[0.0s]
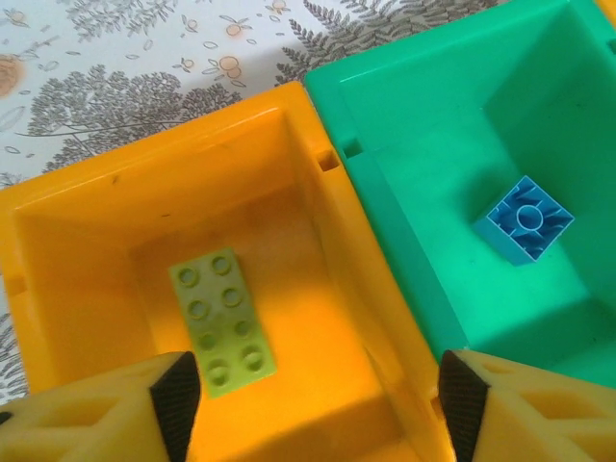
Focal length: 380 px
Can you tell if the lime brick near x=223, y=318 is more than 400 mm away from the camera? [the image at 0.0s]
No

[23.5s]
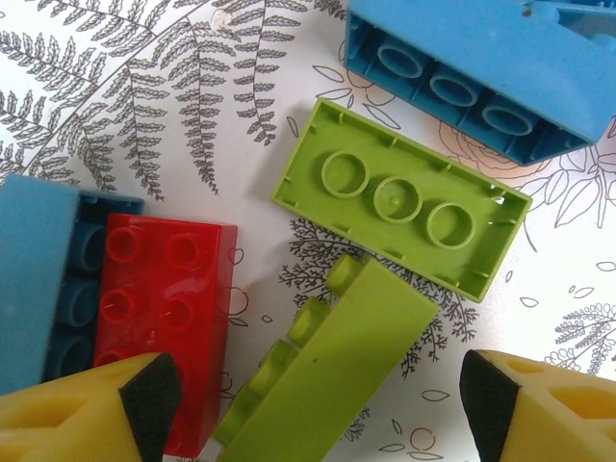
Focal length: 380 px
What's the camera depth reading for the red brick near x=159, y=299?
99 mm

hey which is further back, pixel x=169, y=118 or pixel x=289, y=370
Pixel x=169, y=118

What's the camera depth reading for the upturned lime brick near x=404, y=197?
105 mm

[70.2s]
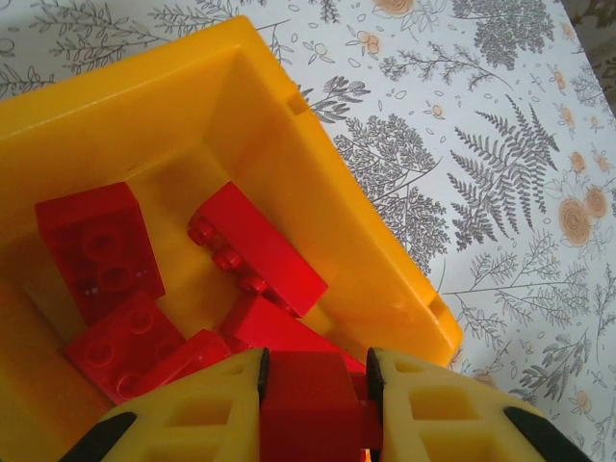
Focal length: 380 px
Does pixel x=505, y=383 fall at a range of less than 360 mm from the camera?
Yes

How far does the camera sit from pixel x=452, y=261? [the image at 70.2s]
248 mm

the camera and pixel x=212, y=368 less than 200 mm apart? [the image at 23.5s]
Yes

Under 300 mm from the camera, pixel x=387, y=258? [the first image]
Yes

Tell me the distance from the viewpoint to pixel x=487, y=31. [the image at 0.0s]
145 mm

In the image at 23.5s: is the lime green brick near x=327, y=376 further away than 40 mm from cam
Yes

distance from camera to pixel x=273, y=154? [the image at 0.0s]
164 mm

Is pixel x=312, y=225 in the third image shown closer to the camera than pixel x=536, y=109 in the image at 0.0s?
Yes

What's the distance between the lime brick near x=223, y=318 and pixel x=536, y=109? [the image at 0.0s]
182 mm

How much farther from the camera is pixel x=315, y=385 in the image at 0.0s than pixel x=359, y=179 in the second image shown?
81 mm

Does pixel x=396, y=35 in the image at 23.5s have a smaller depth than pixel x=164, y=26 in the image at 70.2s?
Yes

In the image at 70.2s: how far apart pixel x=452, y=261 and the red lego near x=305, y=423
203 mm

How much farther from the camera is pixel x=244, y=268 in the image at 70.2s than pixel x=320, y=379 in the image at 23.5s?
69 mm

